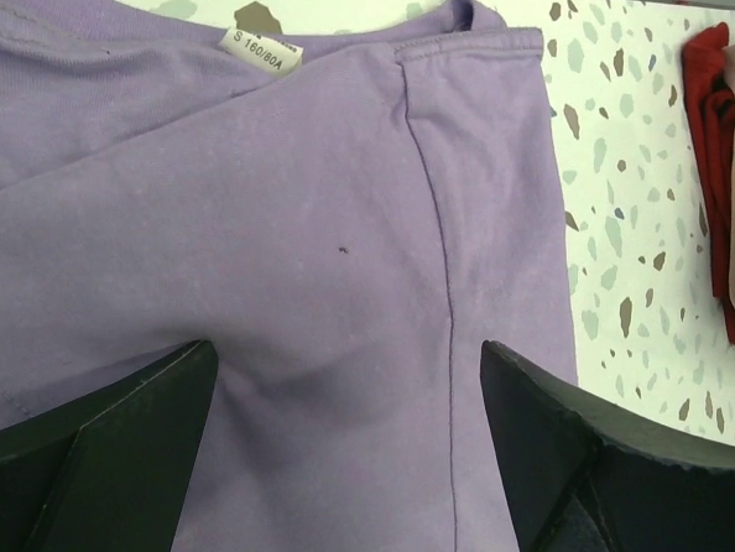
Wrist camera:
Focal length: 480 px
To slip past the cloth at (708, 94) without contact, should the gripper travel along the right or left part of the frame?
A: right B: left
B: left
If something struck the cloth at (708, 94) on its left as seen in the photo, would the cloth at (708, 94) move toward the middle or the edge of the frame?
A: the middle B: the edge
B: the edge
